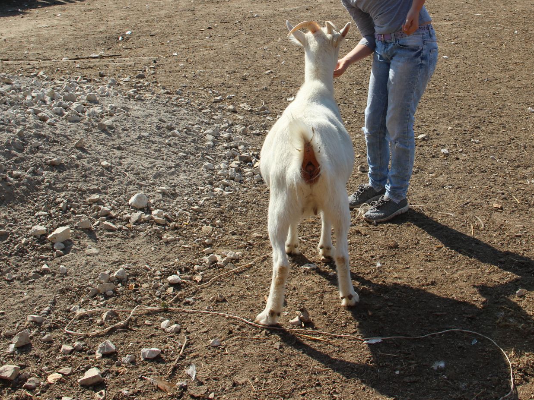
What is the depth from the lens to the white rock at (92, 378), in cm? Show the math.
Edges: (78, 379), (103, 379)
Real span parallel to the image plane ≈ 12.2 cm
Span in pixels = 103 - 78 = 25 px
Focal length ≈ 600 px
Distance from the camera = focal length * real span / span in pixels = 600 * 12.2 / 25 = 292.8 cm
